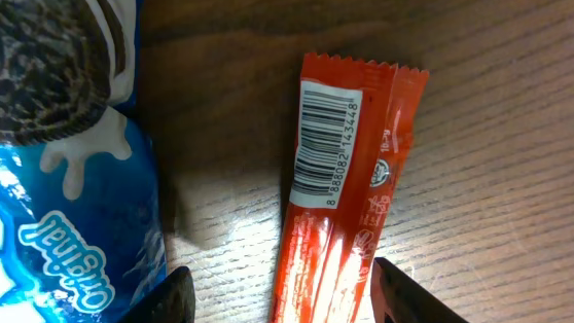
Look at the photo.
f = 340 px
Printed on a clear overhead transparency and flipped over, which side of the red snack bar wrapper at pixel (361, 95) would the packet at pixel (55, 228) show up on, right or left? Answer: Right
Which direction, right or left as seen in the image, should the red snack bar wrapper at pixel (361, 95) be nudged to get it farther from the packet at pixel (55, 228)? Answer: Right
